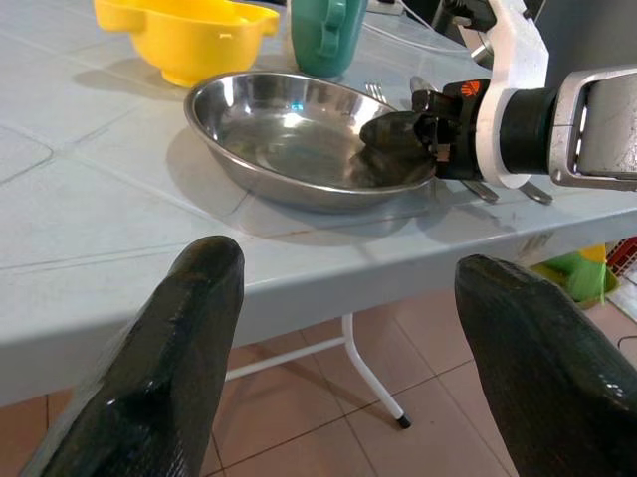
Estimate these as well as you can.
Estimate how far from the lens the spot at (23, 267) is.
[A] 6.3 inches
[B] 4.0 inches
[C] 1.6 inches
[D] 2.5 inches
A

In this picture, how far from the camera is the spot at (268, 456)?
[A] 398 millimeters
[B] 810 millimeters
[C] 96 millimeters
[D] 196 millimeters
B

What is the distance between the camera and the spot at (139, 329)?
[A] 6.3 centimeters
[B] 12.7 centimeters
A

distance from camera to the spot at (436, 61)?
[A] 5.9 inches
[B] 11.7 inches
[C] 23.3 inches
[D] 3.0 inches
C

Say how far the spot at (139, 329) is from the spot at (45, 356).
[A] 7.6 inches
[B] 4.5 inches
B

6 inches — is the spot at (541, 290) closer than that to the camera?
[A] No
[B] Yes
B

